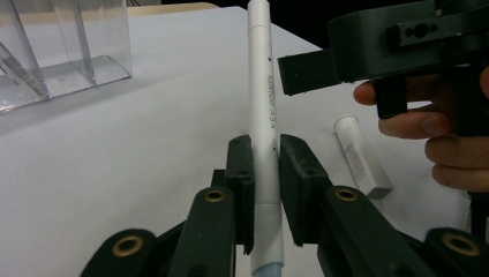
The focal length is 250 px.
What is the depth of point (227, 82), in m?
0.314
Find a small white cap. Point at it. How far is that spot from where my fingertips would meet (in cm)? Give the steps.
Where the fingertips would meet: pixel (265, 155), depth ≈ 11.4 cm
Small white cap: pixel (361, 156), depth ≈ 22.8 cm
Ahead = object depth - fingertip depth = 22.8 - 11.4 = 11.4 cm
Right of the fingertips ≈ 9.7 cm
Down from the fingertips ≈ 0.9 cm
Straight-line distance = √(ahead² + right² + down²) = √(11.4² + 9.7² + 0.9²) = 15.0 cm
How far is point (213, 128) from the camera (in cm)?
24.7
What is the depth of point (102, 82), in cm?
25.7
